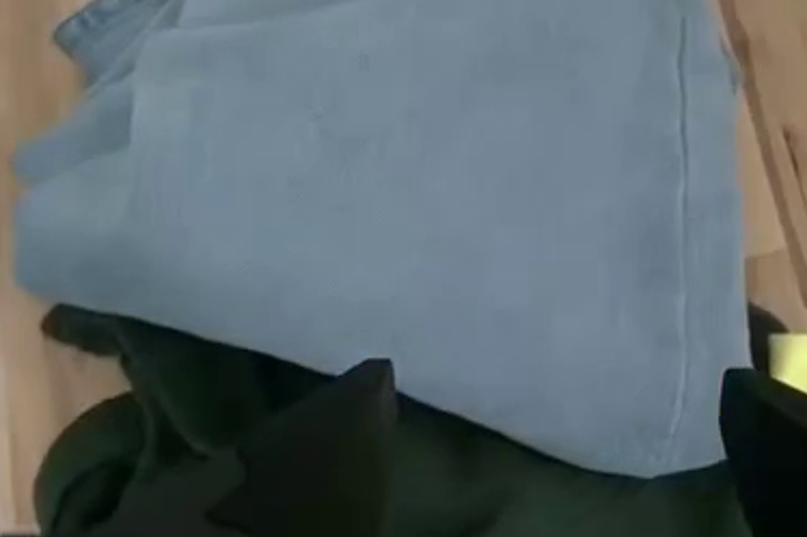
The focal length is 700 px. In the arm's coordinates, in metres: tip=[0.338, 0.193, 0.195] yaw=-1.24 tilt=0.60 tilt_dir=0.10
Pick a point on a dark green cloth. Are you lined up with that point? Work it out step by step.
Dark green cloth: pixel (454, 531)
Going straight down, the gripper lands at: (485, 410)
Error right in the picture ≈ -0.008 m
Error up in the picture ≈ -0.035 m
Picture right, in the arm's axes = (cos(yaw), sin(yaw)) = (cos(-1.24), sin(-1.24)) = (0.325, -0.946)
Picture up, in the arm's axes = (-sin(yaw), cos(yaw)) = (0.946, 0.325)
Move = error right * picture right + error up * picture up = -0.008 * (0.325, -0.946) + (-0.035) * (0.946, 0.325) = (-0.036, -0.004) m
Target = tip + move = (0.338, 0.193) + (-0.036, -0.004) = (0.302, 0.189) m
Length of the move = sqrt((-0.036)^2 + (-0.004)^2) = 0.036 m
Lined up (within 0.02 m)? 0.036 >= 0.02, so no
